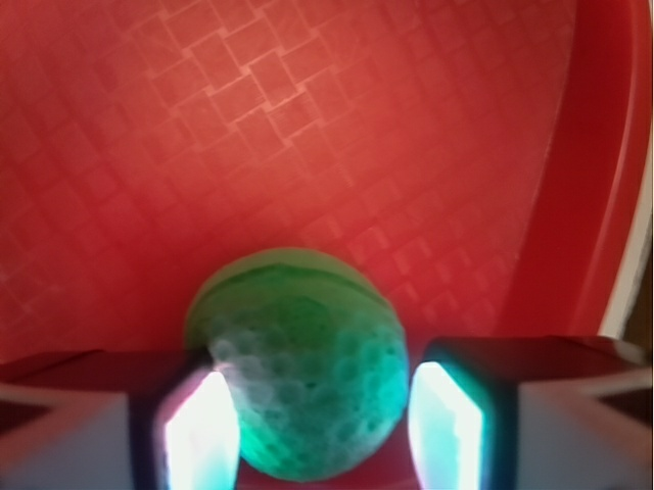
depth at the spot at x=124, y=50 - 2.5 inches
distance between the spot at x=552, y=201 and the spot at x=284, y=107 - 3.1 inches
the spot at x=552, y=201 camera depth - 3.7 inches
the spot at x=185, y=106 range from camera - 2.7 inches
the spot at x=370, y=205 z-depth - 3.3 inches
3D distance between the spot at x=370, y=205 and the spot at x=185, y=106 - 1.9 inches
